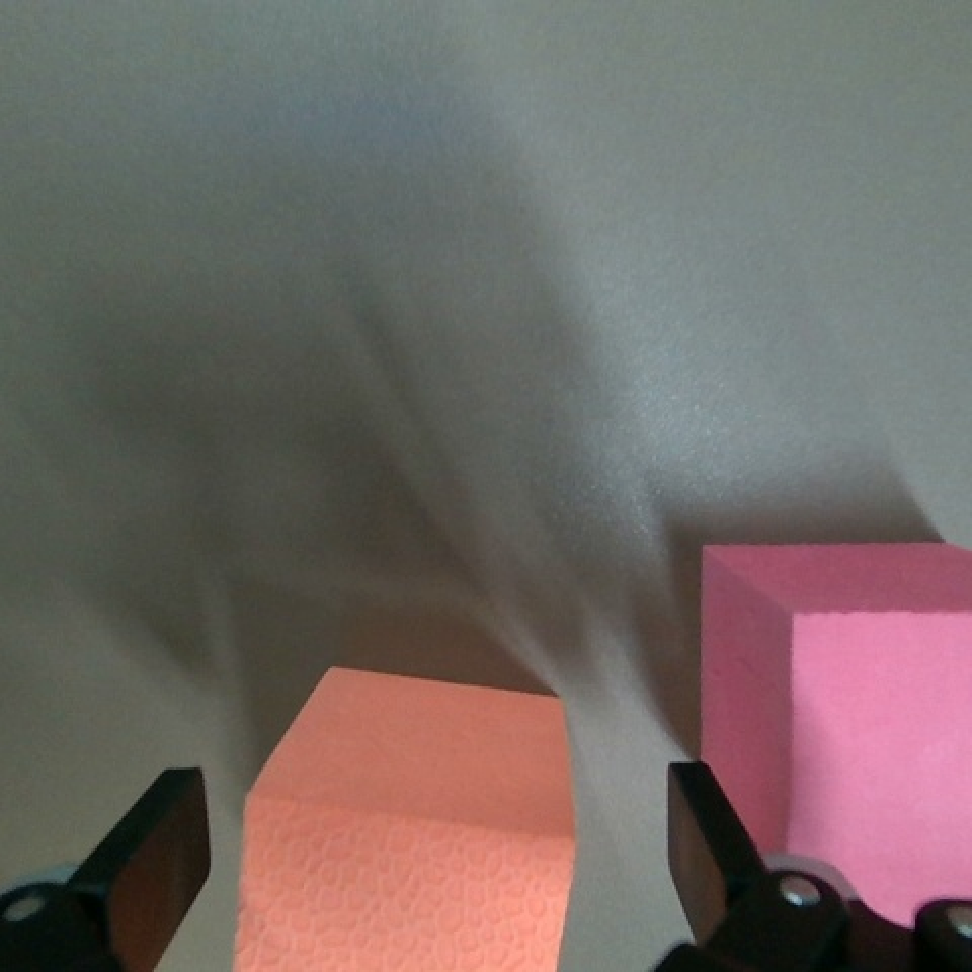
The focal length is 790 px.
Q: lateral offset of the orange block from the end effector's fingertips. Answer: 0.003 meters to the left
